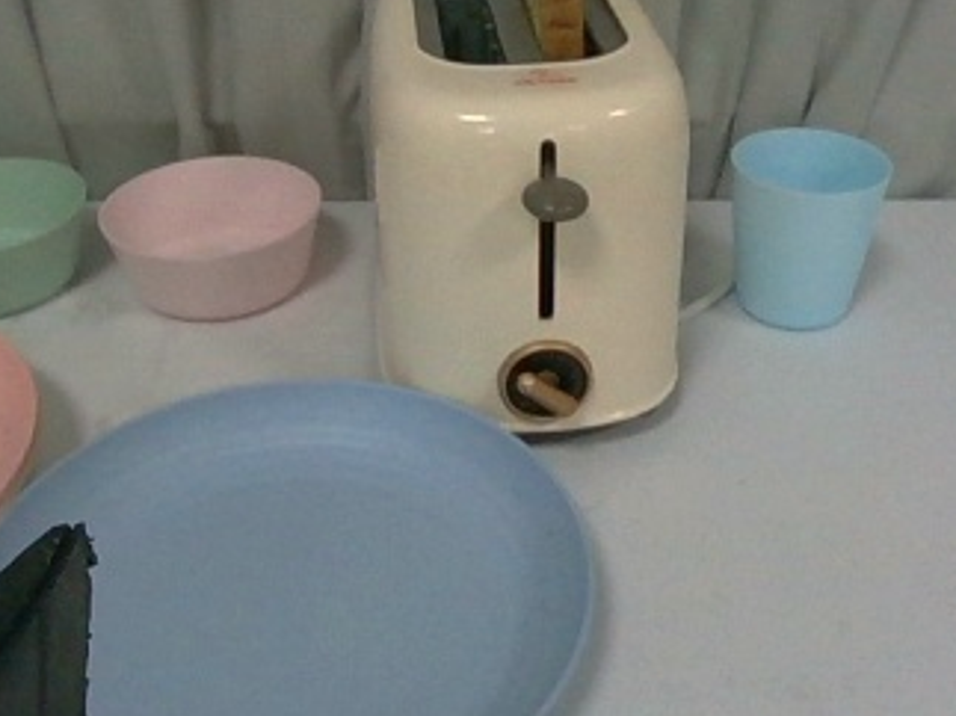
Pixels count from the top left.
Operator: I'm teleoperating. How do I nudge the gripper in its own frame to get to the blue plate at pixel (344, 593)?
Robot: 4.1cm left, 25.4cm down, 24.3cm forward
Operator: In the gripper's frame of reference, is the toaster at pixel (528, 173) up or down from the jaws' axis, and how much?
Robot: 12.2cm down
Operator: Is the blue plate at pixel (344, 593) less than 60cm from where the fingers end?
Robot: Yes
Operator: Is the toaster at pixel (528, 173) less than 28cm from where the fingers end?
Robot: No
